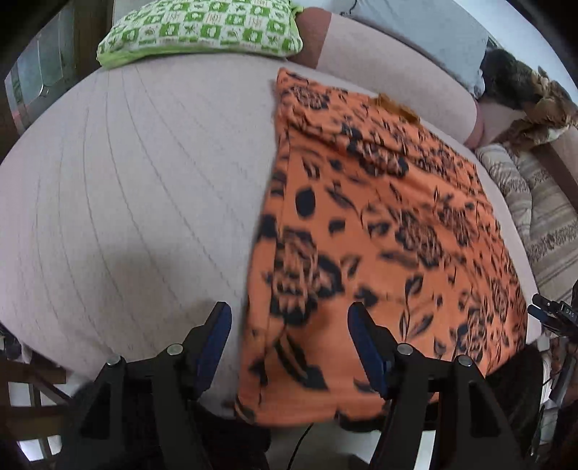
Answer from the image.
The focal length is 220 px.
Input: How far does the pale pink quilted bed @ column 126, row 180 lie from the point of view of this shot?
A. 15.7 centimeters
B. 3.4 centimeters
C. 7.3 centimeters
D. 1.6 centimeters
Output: A
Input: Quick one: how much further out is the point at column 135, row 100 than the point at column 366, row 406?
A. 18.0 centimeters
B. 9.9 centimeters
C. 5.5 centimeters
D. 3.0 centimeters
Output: B
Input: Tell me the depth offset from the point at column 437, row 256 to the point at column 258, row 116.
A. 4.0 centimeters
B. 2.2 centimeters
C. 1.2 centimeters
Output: A
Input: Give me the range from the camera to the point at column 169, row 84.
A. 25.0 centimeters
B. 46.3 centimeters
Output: A
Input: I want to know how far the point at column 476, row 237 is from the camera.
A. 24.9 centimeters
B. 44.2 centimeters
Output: A
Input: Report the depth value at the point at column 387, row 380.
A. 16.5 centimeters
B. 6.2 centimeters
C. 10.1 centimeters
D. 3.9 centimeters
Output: B
